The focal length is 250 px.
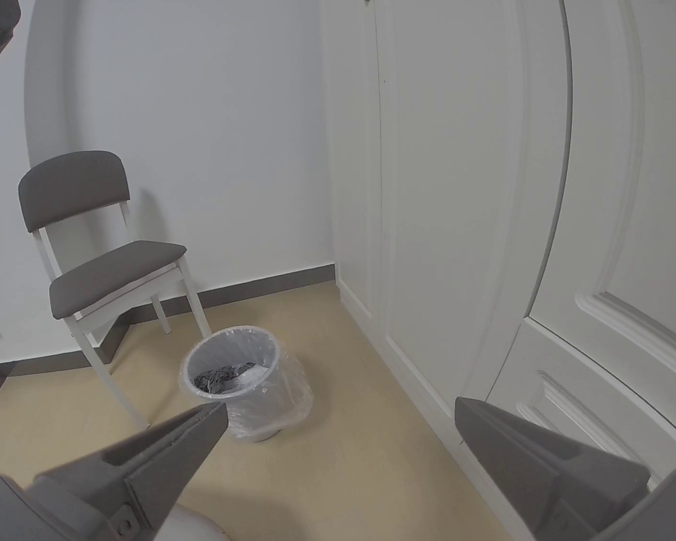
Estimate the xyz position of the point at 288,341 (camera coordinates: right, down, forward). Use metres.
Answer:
(-0.187, 0.270, 0.905)

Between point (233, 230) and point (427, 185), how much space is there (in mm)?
888

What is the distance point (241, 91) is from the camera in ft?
2.701

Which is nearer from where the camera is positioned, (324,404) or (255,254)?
(324,404)

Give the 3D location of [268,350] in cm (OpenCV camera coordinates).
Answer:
(-16.9, 19.4, 57.1)

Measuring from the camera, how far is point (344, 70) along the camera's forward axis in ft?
1.940

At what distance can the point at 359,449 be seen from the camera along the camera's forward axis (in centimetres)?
52.7

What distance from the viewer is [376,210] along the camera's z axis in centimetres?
61.3

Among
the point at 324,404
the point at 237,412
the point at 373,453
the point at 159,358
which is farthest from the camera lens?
the point at 159,358

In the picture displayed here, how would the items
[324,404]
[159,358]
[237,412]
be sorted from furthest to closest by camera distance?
[159,358], [324,404], [237,412]

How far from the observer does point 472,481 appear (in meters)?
0.405

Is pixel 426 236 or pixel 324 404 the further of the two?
pixel 324 404

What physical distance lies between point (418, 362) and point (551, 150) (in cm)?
49.6

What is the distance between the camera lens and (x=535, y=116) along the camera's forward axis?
20.0cm

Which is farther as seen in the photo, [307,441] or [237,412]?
[307,441]

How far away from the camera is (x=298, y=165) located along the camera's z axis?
3.388ft

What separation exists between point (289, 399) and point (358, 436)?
9.10 inches

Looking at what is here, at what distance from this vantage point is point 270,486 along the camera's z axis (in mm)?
440

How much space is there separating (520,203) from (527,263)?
0.239 ft

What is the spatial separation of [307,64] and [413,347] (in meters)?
1.131

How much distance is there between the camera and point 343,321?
100.3cm

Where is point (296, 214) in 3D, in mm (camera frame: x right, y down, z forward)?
(-191, -259, 1120)

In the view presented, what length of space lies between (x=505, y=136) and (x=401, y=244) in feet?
1.038
